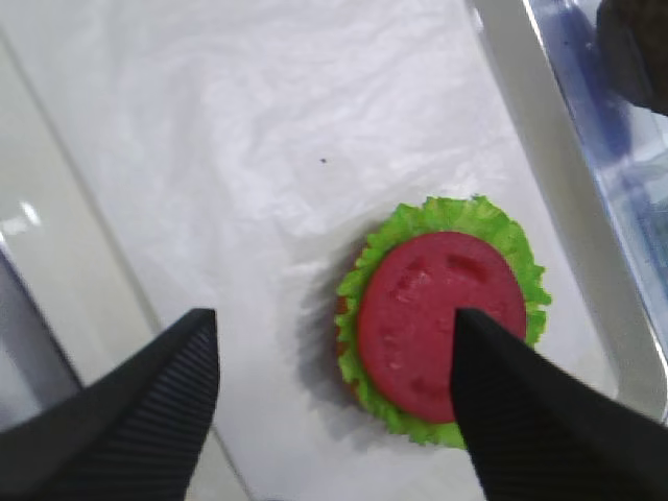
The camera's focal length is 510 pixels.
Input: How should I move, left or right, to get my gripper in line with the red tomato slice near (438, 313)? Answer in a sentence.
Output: To line up with the red tomato slice near (438, 313), the gripper must shift right.
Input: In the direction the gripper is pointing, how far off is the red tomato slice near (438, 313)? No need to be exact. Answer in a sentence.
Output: Depth-wise, along the approach, the red tomato slice near (438, 313) lies in front of the fingers by 9cm.
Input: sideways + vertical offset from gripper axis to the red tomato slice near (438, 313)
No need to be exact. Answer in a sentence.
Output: The sideways and vertical offset from the gripper's axis to the red tomato slice near (438, 313) is 5cm right and 5cm down.
